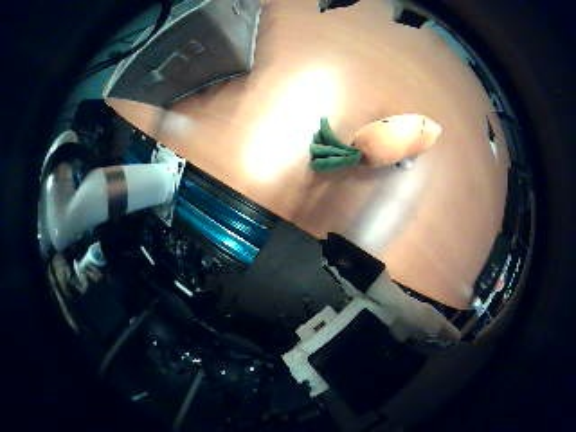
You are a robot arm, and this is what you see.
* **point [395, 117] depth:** 12cm.
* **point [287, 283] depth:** 128cm.
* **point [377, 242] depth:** 22cm.
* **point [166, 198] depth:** 26cm.
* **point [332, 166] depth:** 16cm.
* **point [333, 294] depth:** 129cm.
